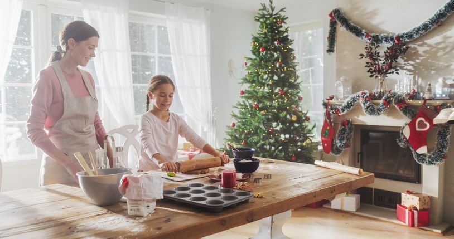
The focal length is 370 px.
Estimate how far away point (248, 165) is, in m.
1.772
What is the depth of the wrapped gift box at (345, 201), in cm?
387.7
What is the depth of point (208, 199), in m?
1.301
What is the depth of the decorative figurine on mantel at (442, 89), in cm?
333.0
